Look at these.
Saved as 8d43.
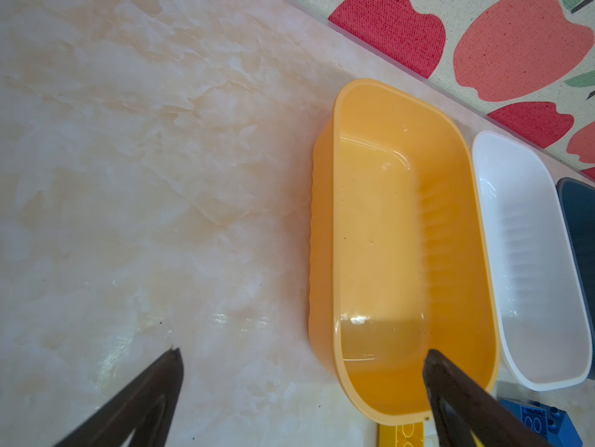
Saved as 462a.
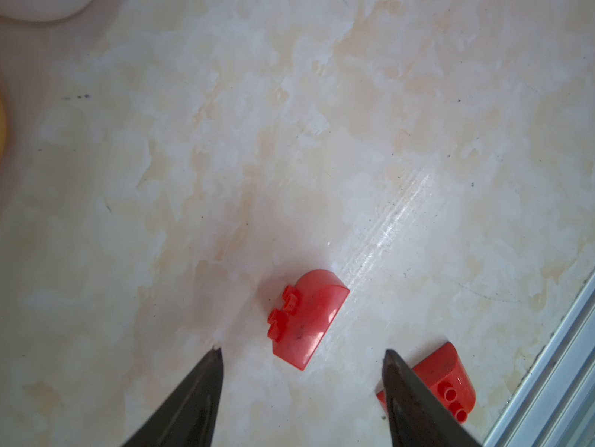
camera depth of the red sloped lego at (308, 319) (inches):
5
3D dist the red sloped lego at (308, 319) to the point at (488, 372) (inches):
6
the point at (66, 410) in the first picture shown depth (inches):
6
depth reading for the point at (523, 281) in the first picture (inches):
13
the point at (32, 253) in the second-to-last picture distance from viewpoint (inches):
6
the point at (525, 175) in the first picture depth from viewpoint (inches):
13
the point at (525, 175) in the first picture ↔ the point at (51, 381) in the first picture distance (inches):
20
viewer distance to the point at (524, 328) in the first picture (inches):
12
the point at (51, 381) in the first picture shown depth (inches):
6
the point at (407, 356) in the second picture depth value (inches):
7
